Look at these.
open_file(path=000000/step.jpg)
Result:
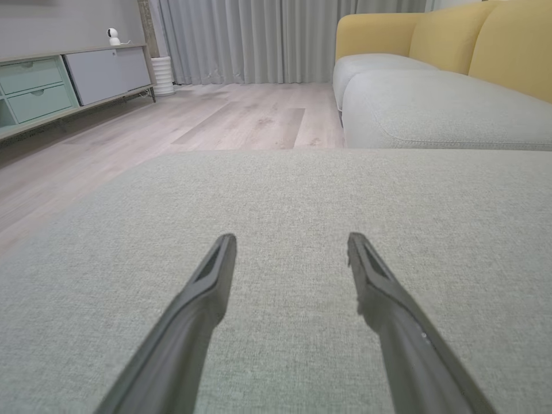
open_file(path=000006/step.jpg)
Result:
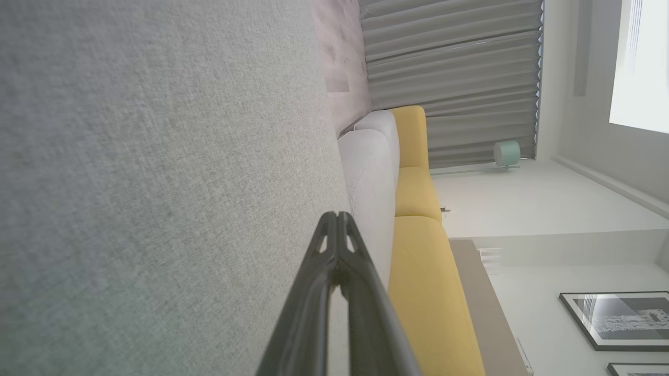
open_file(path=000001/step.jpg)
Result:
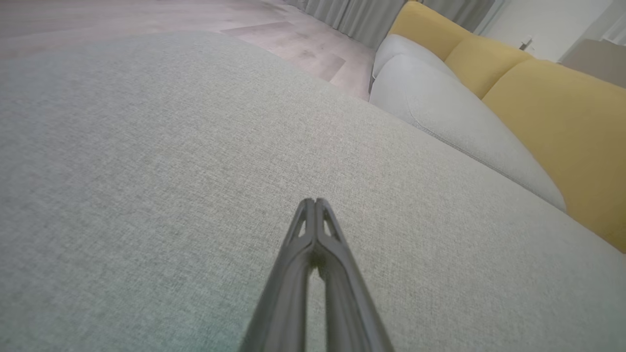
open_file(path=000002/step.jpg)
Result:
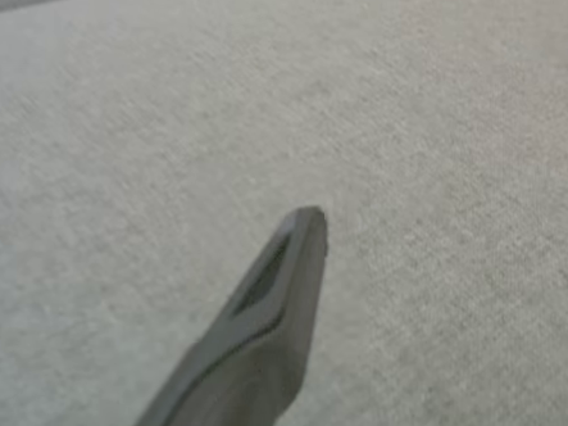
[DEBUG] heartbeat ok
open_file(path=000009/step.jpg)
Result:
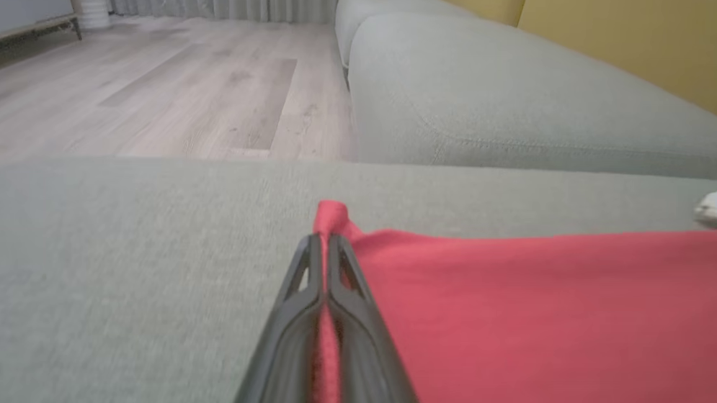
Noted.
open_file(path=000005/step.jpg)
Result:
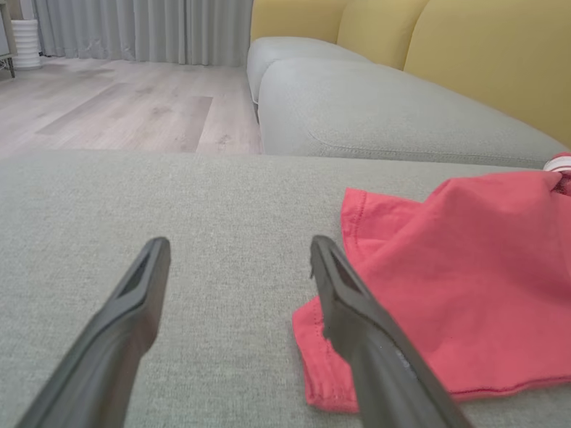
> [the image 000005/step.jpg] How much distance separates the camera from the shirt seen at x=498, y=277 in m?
0.24
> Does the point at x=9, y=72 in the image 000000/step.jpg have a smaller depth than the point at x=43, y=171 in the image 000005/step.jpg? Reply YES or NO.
NO
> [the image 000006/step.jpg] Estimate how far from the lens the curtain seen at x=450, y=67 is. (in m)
3.12
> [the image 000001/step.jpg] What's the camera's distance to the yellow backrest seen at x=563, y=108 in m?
0.86
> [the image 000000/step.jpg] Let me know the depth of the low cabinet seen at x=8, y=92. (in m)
1.48
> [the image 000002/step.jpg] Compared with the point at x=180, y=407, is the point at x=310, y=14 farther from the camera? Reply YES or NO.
YES
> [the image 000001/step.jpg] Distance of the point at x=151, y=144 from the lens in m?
0.16
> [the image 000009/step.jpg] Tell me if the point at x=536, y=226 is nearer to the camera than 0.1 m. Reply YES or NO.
NO
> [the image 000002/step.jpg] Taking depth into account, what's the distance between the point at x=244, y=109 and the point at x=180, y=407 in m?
0.14
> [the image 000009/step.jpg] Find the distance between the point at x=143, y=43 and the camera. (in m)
2.17
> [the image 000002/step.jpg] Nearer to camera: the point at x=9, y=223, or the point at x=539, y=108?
point at x=9, y=223
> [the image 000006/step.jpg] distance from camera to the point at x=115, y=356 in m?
0.10
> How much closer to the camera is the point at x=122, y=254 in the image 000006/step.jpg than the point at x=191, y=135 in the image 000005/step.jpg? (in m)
1.49
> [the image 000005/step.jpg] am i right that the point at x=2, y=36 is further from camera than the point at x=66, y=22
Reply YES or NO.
NO
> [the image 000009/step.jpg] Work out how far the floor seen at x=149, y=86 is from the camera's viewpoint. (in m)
1.49
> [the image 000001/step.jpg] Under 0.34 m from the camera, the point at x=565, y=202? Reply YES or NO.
NO
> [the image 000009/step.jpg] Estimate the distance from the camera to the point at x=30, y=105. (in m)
1.22
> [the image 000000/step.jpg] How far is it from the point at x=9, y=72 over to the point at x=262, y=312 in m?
2.04
